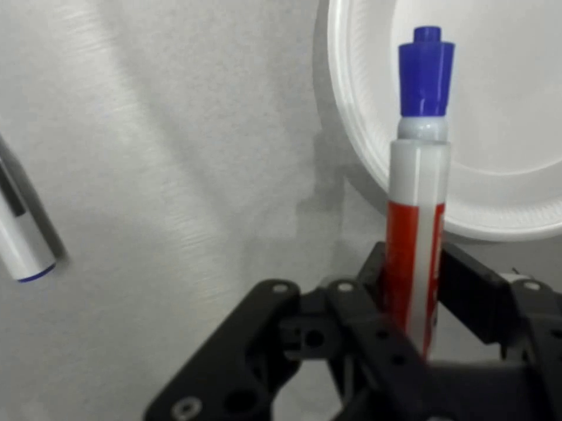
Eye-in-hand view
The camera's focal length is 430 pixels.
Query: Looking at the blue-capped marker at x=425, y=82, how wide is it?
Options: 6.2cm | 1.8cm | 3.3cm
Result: 1.8cm
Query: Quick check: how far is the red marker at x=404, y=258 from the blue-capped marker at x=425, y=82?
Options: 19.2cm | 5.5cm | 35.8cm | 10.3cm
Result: 5.5cm
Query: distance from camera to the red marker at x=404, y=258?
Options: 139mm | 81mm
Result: 139mm
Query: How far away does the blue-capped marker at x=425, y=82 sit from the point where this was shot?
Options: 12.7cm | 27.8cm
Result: 12.7cm
